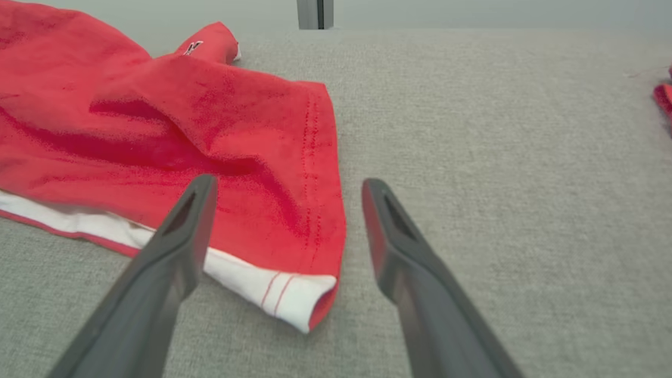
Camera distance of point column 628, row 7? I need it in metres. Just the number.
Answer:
0.599
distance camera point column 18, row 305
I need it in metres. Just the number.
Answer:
0.150
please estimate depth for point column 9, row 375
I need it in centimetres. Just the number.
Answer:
13.3
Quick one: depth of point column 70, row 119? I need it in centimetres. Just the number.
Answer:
18.0
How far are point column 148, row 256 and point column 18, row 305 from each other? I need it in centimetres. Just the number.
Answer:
13.4
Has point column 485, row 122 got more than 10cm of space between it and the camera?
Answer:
yes
